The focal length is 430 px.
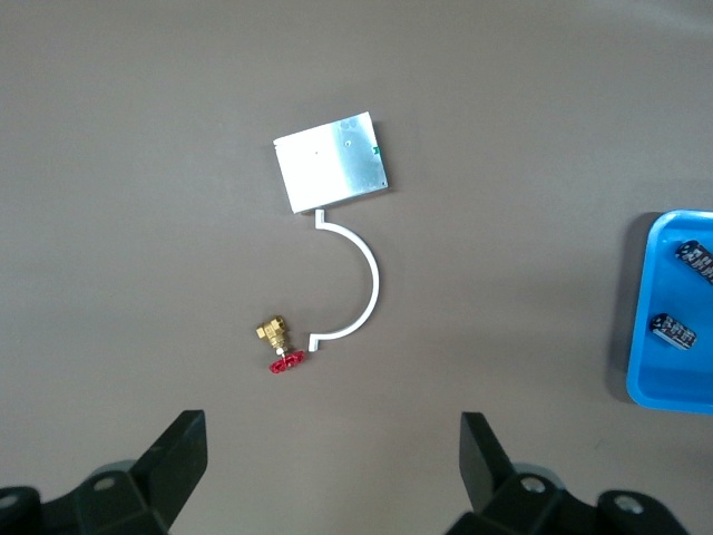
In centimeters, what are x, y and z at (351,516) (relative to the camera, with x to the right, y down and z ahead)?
(-1.3, 37.1, 65.2)

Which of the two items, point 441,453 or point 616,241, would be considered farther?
point 441,453

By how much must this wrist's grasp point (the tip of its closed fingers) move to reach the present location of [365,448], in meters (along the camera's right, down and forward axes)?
(0.019, 0.199, 0.474)

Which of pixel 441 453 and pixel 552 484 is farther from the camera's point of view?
pixel 441 453

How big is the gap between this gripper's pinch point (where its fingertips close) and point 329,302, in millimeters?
456

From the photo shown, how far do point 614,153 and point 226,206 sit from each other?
53.2cm

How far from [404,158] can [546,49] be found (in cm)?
22.9

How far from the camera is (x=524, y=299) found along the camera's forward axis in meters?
0.596

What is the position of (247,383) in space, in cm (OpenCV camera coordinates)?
(-16.7, 16.6, 64.2)

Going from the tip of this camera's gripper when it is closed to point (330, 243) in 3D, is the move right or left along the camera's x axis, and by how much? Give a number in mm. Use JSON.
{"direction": "left", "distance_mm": 31}

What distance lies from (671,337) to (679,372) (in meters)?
0.066

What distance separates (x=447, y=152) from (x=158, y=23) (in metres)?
0.437

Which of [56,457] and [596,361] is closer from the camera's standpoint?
[596,361]

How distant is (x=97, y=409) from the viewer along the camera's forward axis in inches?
26.19

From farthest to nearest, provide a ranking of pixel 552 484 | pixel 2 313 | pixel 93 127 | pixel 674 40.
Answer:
pixel 2 313
pixel 93 127
pixel 674 40
pixel 552 484

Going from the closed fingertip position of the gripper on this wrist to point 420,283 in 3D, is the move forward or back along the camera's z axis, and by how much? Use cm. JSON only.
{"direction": "forward", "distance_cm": 44.1}

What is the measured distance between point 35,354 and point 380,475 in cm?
56.2

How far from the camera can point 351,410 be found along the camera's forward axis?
633 millimetres

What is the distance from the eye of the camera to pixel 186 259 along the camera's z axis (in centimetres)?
62.8

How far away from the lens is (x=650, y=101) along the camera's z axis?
0.554 m

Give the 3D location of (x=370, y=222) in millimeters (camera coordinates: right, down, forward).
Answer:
(14, -69, 601)

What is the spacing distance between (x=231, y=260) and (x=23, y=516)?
545mm

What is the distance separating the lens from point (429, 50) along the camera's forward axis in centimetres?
56.9

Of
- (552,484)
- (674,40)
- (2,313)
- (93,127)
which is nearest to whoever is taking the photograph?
(552,484)

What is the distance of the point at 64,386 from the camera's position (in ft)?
2.181

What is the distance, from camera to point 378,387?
62.6 cm

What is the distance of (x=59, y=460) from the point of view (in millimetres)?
680
